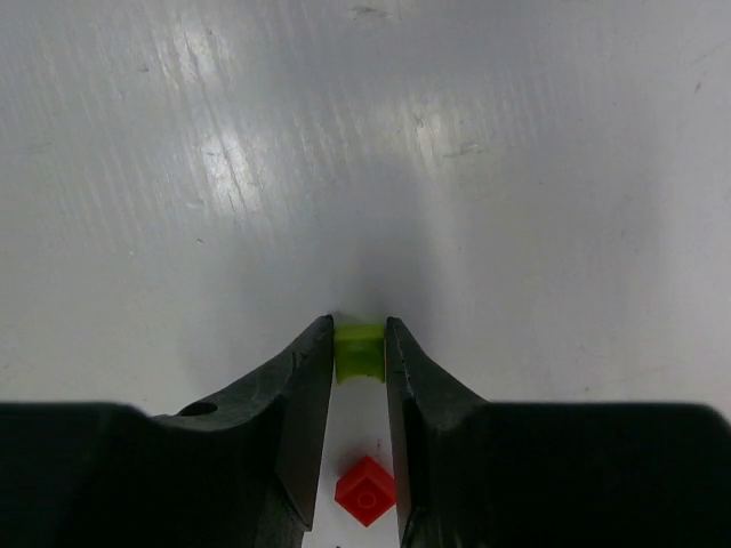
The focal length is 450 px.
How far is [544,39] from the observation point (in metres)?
0.132

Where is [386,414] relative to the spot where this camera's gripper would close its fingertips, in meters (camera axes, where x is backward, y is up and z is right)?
(-0.008, -0.032, 0.010)

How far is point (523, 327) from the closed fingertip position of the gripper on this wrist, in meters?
0.055

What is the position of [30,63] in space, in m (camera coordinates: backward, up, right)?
(-0.133, 0.062, -0.103)

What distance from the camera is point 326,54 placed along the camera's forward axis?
5.22 inches

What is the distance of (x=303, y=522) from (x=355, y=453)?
2.45 inches

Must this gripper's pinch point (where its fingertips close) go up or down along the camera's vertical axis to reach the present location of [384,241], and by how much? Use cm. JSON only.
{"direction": "up", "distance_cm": 2.8}

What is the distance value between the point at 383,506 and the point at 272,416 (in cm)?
10.5

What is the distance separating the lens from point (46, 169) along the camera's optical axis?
139mm

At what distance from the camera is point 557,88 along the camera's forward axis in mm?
135

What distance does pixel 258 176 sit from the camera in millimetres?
140

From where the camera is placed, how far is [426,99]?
0.444 feet

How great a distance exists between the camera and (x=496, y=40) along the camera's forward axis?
13.2cm

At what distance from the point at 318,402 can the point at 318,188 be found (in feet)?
0.211

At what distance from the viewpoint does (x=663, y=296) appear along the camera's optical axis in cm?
14.9

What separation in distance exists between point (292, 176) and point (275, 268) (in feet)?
0.099

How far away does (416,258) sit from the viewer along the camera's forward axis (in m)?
0.146

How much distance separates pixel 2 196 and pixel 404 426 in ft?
0.488

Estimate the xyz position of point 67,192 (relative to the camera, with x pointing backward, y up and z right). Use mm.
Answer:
(-141, 25, -97)

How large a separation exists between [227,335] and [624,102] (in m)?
0.146

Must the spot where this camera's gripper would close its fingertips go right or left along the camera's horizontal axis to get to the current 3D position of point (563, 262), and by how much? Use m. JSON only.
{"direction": "right", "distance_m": 0.067}

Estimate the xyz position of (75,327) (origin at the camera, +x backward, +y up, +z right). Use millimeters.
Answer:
(-150, -19, -101)
